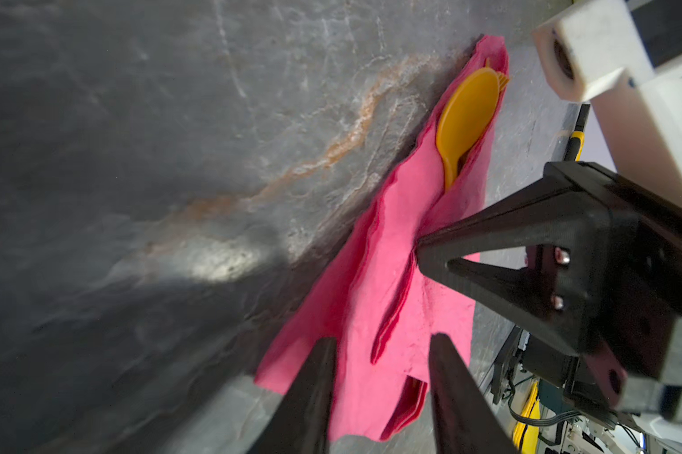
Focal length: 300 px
Should an alarm that triggers when the fork at (503,80) is left of the gripper in the camera view stay silent?
A. no
B. yes
-> B
Suppose the spoon at (467,114) and a cup placed at the exact middle of the image trade positions. Which way does the spoon at (467,114) travel, right or left?
A. left
B. right
-> A
